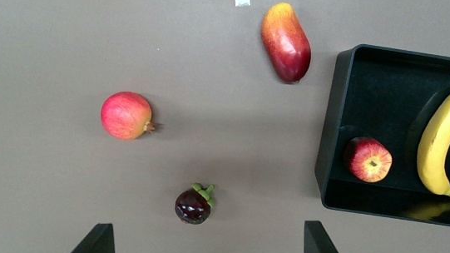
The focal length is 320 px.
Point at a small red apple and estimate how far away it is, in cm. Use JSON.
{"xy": [368, 160], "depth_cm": 49.8}
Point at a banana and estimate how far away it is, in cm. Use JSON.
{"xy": [443, 125], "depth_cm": 51.0}
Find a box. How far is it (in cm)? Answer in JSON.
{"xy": [387, 91], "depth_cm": 54.0}
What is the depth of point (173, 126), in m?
0.560
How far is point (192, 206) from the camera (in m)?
0.532
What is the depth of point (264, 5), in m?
0.519
